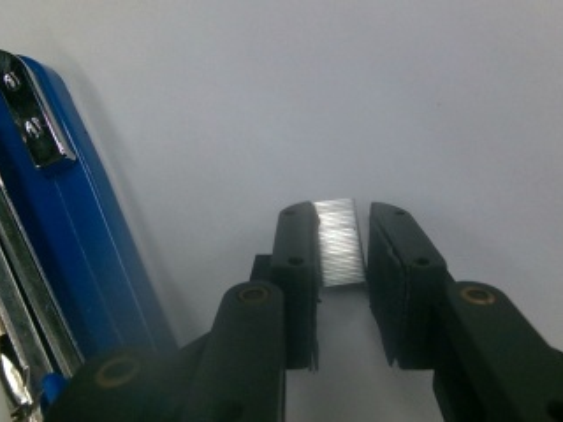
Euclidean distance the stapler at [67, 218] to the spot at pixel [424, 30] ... 126 millimetres
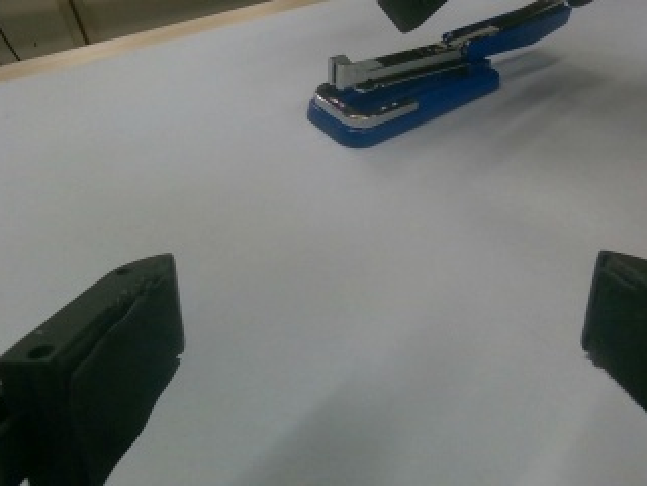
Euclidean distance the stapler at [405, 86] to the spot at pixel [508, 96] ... 83 millimetres
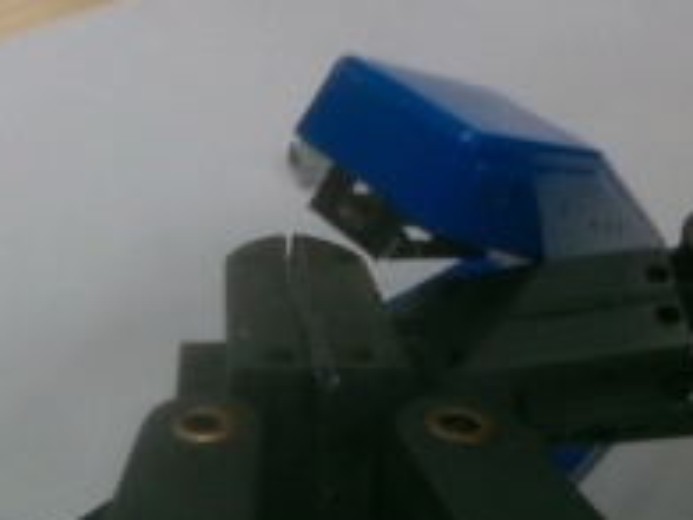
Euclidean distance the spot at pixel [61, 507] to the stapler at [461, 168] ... 106 millimetres
